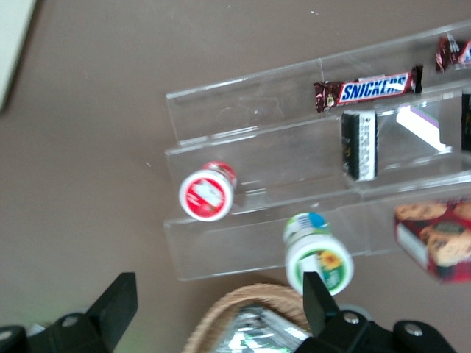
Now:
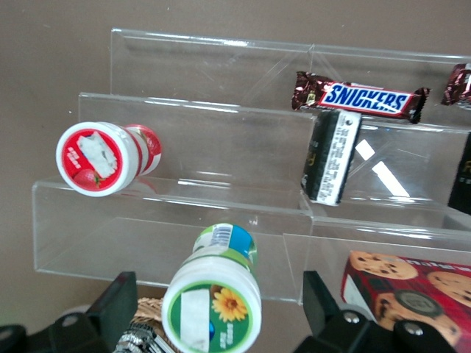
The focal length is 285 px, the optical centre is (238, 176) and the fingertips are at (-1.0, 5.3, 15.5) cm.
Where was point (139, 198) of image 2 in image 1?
[236, 213]
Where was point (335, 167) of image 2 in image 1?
[367, 152]
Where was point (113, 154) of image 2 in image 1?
[218, 189]
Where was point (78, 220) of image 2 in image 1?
[200, 239]
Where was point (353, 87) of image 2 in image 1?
[361, 83]
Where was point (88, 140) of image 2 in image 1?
[199, 186]
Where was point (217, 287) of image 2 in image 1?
[318, 252]
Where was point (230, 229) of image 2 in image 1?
[307, 215]
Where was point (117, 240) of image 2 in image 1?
[229, 245]
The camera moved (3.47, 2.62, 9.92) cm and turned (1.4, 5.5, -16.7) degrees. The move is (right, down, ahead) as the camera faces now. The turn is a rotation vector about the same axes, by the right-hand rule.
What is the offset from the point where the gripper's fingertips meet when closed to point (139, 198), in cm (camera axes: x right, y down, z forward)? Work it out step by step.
Match in image 1: (236, 213)
Lens distortion: small
Without the rotation = (236, 213) rotated by (-1.4, -5.5, 16.7) degrees = (197, 214)
Disparity in x = 197 − 139 = 58 px
Pixels from centre = 197 − 238 = -41 px
Depth = (focal length × move right − pixels from centre × move ahead) ÷ disparity = (285 × 3.47 − (-41) × 9.92) ÷ 58 = (988.95 − (-406.72)) ÷ 58 = 1395.67 ÷ 58 = 24.1 cm
Right of the camera = (x − centre x) × depth ÷ focal length = (139 − 238) × 24.1 ÷ 285 = -8.4 cm
Down from the camera = (y − centre y) × depth ÷ focal length = (198 − 176) × 24.1 ÷ 285 = 1.9 cm
Offset = (right, down, depth) − fingertips = (-8.4, 1.9, 24.1) − (-1.0, 5.3, 15.5) = (-7.4, -3.4, 8.6) cm
Between the fingers? no
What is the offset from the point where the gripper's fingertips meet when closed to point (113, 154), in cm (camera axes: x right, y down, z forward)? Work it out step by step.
Match in image 1: (218, 189)
Lens distortion: small
Without the rotation = (218, 189) rotated by (-1.4, -5.5, 16.7) degrees = (187, 186)
Disparity in x = 187 − 113 = 74 px
Pixels from centre = 187 − 238 = -51 px
Depth = (focal length × move right − pixels from centre × move ahead) ÷ disparity = (285 × 3.47 − (-51) × 9.92) ÷ 74 = (988.95 − (-505.92)) ÷ 74 = 1494.87 ÷ 74 = 20.2 cm
Right of the camera = (x − centre x) × depth ÷ focal length = (113 − 238) × 20.2 ÷ 285 = -8.9 cm
Down from the camera = (y − centre y) × depth ÷ focal length = (154 − 176) × 20.2 ÷ 285 = -1.6 cm
Offset = (right, down, depth) − fingertips = (-8.9, -1.6, 20.2) − (-1.0, 5.3, 15.5) = (-7.9, -6.9, 4.7) cm
Between the fingers? no
